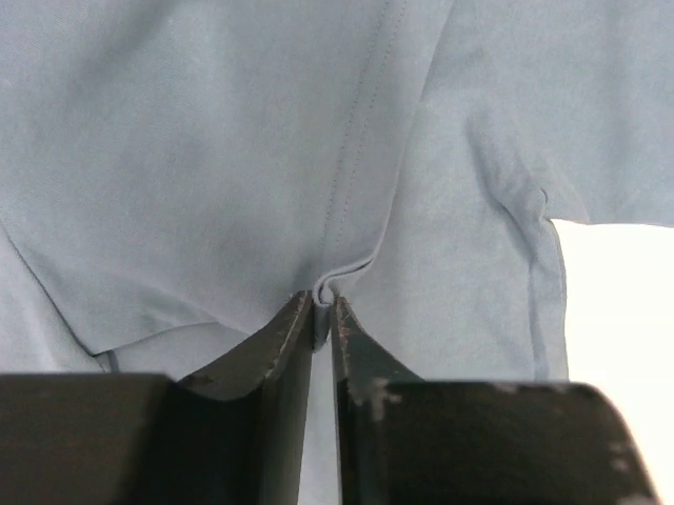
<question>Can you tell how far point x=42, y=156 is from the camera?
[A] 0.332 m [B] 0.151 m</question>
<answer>[B] 0.151 m</answer>
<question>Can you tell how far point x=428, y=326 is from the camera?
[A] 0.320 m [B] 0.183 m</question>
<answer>[B] 0.183 m</answer>
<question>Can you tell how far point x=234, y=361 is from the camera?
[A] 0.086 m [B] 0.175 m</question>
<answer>[A] 0.086 m</answer>
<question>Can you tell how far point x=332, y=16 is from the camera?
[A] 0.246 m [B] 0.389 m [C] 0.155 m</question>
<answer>[C] 0.155 m</answer>
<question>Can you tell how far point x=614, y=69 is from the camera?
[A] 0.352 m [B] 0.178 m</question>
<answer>[B] 0.178 m</answer>
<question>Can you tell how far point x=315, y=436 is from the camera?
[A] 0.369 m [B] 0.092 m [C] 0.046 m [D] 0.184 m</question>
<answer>[D] 0.184 m</answer>
